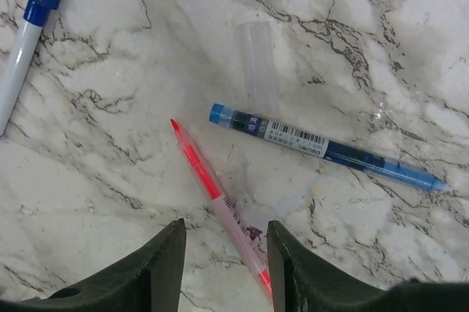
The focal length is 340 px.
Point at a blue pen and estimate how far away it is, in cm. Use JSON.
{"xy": [297, 138], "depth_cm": 15.6}
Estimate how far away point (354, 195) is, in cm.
17.0
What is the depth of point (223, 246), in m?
0.190
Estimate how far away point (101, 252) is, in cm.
20.5
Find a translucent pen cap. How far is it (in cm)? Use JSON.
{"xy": [255, 34], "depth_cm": 15.4}
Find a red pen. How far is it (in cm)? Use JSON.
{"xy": [254, 259], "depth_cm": 17.9}
